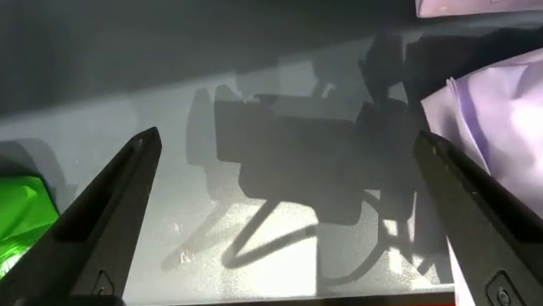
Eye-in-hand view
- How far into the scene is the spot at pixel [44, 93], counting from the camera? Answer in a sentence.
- The spot at pixel [44, 93] sits about 207 mm away.
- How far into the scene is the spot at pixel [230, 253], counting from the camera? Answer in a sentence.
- The spot at pixel [230, 253] sits about 185 mm away.
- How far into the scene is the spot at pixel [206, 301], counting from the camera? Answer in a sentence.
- The spot at pixel [206, 301] sits about 191 mm away.
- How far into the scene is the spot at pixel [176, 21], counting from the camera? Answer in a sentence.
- The spot at pixel [176, 21] sits about 190 mm away.
